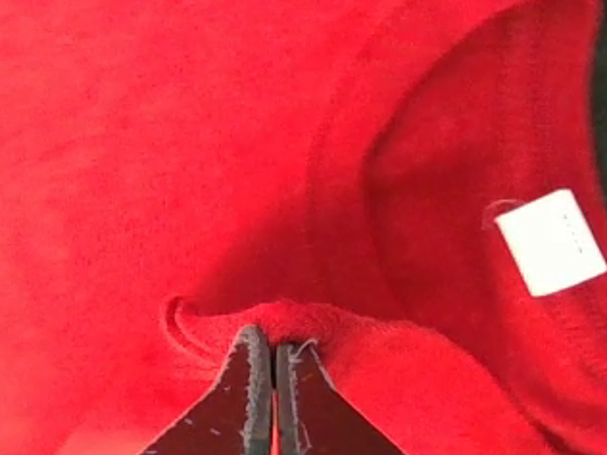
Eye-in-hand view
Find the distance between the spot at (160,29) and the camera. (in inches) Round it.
approximately 10 inches
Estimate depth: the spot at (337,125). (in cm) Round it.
approximately 24 centimetres
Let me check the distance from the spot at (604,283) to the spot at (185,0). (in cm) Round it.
approximately 16 centimetres
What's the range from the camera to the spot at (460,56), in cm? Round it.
approximately 22 centimetres
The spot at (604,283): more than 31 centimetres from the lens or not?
nope
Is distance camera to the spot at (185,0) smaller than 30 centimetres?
yep
